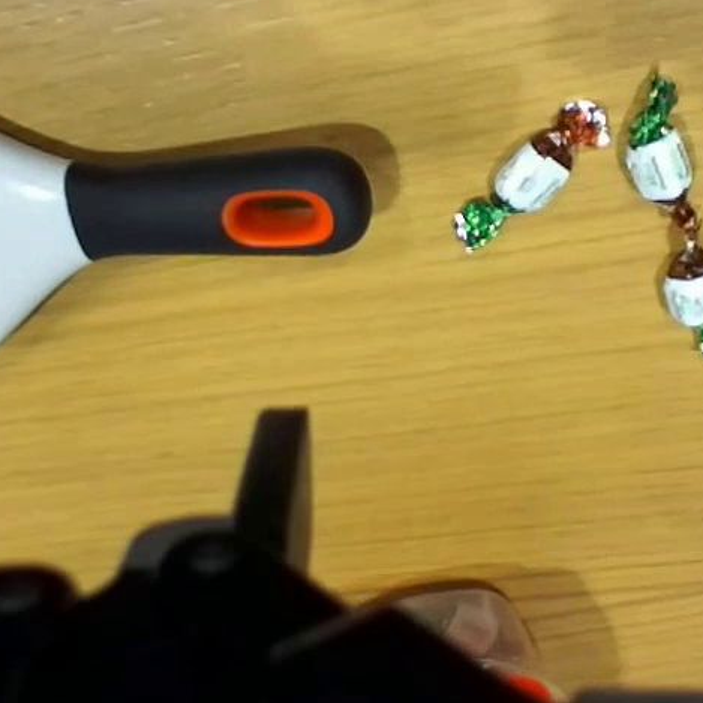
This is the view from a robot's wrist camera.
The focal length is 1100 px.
How long is it, the black handle?
A: 4.6 centimetres B: 10.1 centimetres
B: 10.1 centimetres
Do you know how wide the black handle is?
A: 12.9 centimetres B: 6.4 centimetres C: 3.2 centimetres
C: 3.2 centimetres
